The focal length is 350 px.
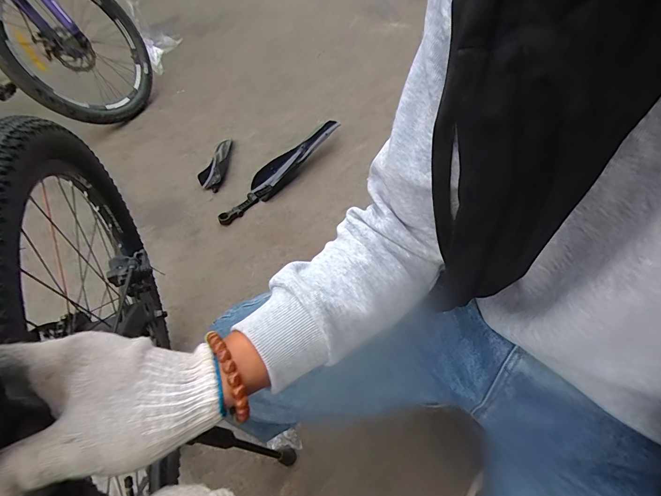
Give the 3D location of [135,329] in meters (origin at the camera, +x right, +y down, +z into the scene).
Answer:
(-0.263, 0.109, 0.472)

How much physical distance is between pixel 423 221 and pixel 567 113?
0.16m

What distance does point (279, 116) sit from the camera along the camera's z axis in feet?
4.40

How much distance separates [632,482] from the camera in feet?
0.87

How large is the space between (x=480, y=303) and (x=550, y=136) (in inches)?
7.45

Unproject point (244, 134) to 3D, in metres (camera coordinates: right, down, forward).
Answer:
(-0.314, -0.413, 1.282)

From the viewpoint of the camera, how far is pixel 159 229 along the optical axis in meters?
1.01

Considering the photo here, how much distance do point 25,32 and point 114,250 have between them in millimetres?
1045

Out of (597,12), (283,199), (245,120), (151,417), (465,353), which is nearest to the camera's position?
(597,12)

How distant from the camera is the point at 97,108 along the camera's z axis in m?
1.29

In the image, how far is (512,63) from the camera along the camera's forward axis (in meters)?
0.16

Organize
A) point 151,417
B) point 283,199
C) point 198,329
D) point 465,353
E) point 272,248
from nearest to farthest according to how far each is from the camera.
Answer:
1. point 151,417
2. point 465,353
3. point 198,329
4. point 272,248
5. point 283,199

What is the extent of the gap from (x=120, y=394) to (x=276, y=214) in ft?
2.76

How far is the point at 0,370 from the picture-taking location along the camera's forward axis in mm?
201

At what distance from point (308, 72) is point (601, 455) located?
5.234ft

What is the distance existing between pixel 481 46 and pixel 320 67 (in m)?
1.58

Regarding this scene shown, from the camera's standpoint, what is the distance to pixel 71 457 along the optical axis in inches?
7.64

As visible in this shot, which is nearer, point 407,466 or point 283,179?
point 407,466

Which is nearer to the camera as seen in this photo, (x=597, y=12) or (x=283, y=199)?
(x=597, y=12)

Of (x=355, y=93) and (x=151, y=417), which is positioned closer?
(x=151, y=417)

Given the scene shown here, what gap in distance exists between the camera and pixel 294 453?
620 millimetres

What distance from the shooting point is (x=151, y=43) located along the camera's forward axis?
1618 mm

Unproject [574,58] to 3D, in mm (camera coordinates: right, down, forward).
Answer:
(104, -80, 149)
